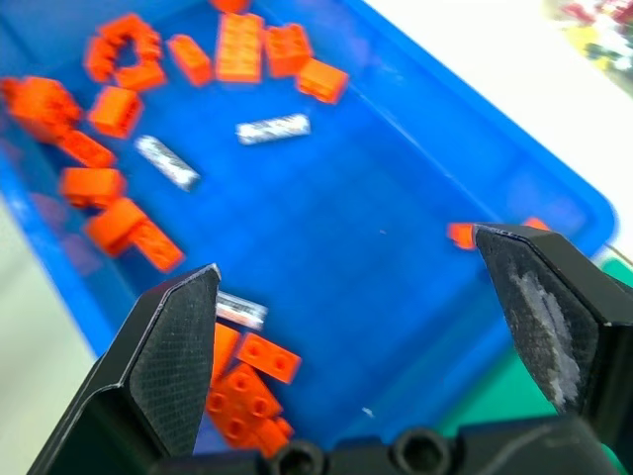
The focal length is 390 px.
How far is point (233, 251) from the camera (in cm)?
23.1
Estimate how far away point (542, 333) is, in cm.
7.5
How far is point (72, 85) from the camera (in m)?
0.274
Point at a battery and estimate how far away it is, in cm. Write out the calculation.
Position in the image: (289, 126)
Edge pixels: (237, 135), (309, 122)
Span in pixels = √((309 - 237)² + (135 - 122)²) = 73 px
True span ≈ 4.9 cm
Depth = focal length × true span / span in pixels = 390 × 4.9 / 73 = 26.2 cm
